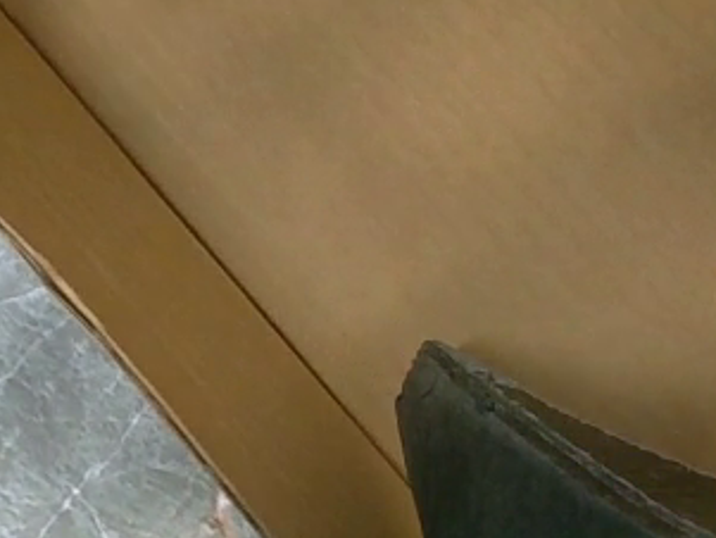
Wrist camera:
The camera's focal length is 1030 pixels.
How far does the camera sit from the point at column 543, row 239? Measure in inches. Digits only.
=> 7
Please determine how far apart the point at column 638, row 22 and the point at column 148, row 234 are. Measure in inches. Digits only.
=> 3
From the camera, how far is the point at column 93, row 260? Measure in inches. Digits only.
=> 5
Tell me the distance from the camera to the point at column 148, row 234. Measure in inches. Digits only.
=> 6
